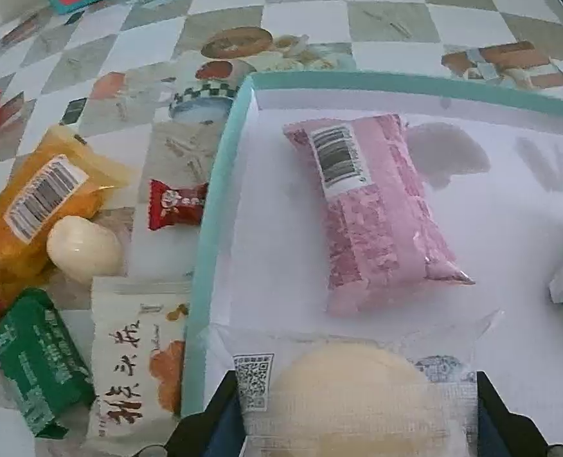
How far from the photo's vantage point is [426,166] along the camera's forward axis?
206 mm

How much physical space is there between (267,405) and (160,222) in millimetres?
128

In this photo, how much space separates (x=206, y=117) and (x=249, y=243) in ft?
0.32

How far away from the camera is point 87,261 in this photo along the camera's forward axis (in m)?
0.19

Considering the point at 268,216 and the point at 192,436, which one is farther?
the point at 268,216

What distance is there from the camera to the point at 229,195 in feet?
0.64

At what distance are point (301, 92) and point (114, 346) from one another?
168 millimetres

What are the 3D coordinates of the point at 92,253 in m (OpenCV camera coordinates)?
(-0.099, 0.010, 0.189)

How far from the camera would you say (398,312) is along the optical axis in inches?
6.93

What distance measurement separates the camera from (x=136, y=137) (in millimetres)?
247

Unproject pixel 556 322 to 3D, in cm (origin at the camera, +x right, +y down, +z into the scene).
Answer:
(13.9, 4.5, 16.1)

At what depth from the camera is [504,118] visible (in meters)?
0.21

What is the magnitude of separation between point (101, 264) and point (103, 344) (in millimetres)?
44

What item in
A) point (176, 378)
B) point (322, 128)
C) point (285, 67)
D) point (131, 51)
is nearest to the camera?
point (176, 378)

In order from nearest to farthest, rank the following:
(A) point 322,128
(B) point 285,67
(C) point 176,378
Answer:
(C) point 176,378, (A) point 322,128, (B) point 285,67

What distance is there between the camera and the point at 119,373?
0.17m

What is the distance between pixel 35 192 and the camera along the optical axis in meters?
0.19

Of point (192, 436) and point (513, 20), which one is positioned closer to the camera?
point (192, 436)

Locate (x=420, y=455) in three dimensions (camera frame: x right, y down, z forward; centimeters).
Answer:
(3.4, 5.8, 8.5)

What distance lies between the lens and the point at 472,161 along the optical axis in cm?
20.5

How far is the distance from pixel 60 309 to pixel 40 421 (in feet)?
0.23

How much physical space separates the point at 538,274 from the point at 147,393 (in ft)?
0.66

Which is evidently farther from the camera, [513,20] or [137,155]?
[513,20]
